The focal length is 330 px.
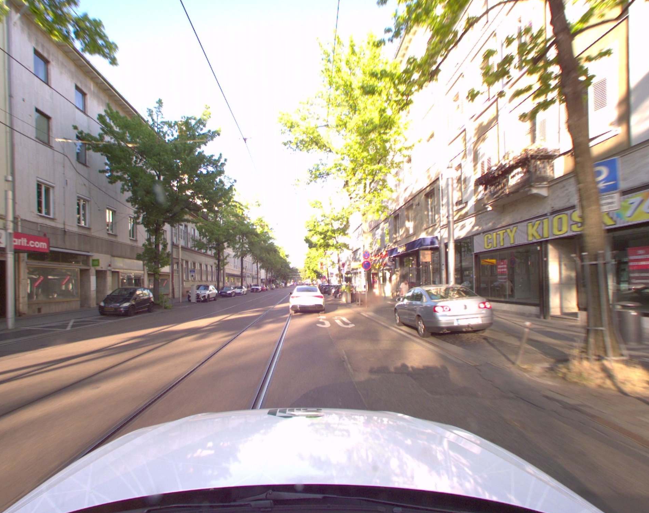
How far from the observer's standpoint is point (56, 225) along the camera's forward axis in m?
18.4

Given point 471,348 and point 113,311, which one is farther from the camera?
point 113,311

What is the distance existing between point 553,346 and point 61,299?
2362cm

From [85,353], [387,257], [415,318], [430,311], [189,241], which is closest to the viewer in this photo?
[85,353]

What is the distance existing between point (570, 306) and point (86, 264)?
85.8 feet

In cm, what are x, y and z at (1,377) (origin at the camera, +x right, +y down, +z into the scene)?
(-599, 220, 543)

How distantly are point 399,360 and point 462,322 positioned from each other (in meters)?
3.17

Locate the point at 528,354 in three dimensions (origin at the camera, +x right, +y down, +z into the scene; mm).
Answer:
(3999, 1950, 6927)

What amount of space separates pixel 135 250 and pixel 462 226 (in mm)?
25347

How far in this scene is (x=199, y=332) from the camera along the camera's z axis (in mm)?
10955

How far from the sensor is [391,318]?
14.7 metres

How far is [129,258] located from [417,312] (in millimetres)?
25235

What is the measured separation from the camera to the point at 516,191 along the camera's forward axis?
1289 centimetres

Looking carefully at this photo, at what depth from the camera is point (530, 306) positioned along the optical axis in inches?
509

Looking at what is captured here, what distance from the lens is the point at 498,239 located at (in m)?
14.7

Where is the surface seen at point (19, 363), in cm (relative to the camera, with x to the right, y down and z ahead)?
(-672, 231, 651)

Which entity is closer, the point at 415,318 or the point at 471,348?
the point at 471,348

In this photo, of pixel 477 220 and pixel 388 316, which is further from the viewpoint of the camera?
pixel 477 220

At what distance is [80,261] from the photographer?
69.5 ft

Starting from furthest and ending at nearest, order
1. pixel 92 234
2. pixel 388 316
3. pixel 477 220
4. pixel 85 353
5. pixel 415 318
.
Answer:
pixel 92 234, pixel 477 220, pixel 388 316, pixel 415 318, pixel 85 353

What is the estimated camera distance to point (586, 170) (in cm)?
694

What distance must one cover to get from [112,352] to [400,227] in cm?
2512

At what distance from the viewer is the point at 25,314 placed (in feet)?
51.2
